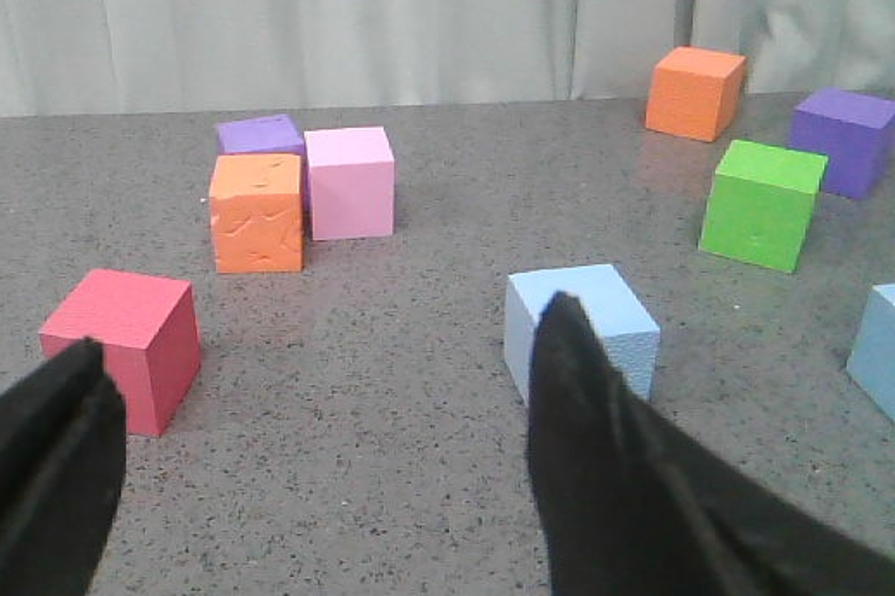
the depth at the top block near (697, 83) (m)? 0.722 meters.
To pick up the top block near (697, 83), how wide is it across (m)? 0.074 meters.
